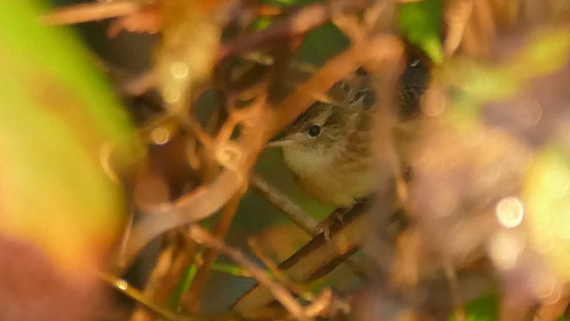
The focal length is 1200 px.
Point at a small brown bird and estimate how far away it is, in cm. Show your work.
Pixel: (347, 137)
Opposite edges: (300, 181), (422, 65)
Size in pixels = √((422 − 300)² + (181 − 65)²) = 168 px
Actual size ≈ 5.8 cm
Depth = focal length × actual size / size in pixels = 1200 × 5.8 / 168 = 41.4 cm
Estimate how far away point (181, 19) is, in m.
0.20
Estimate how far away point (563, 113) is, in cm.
18.6
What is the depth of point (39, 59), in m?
0.15
